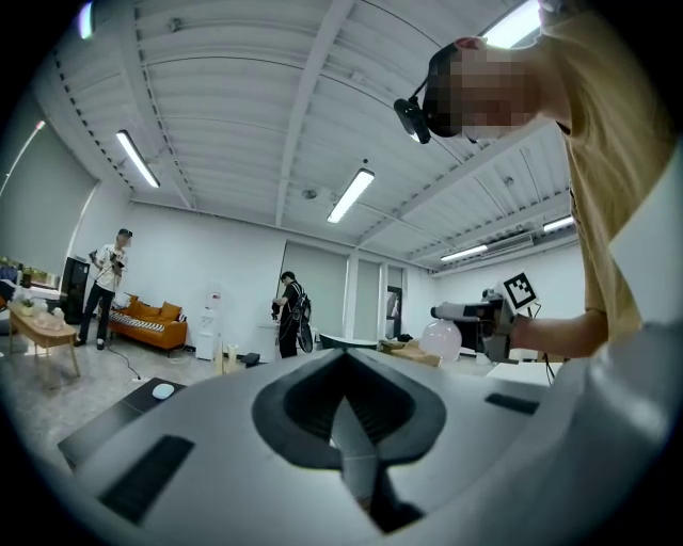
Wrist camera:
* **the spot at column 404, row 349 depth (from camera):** 278 cm
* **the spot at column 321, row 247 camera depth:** 375 cm
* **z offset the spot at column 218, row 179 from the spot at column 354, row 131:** 64 cm
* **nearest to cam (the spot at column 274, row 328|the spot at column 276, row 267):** The spot at column 274, row 328
